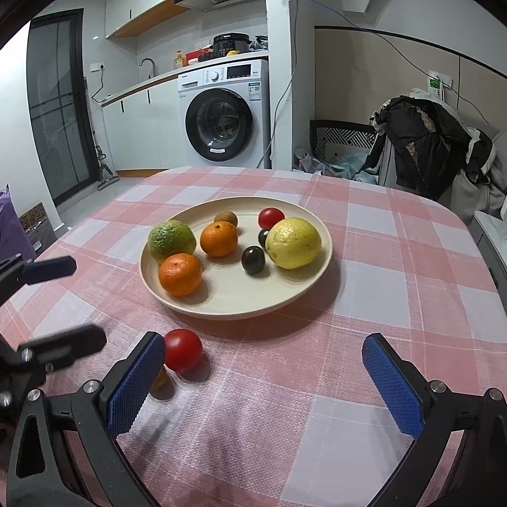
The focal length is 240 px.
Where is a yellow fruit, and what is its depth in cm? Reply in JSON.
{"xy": [292, 243], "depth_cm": 20.1}
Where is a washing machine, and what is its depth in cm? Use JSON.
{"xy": [222, 114], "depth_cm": 131.3}
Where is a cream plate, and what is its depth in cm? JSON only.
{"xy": [279, 286], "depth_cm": 21.5}
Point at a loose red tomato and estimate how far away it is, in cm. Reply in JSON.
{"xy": [183, 350], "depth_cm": 14.6}
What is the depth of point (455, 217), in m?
0.327
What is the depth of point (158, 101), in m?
1.313
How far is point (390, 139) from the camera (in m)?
0.756
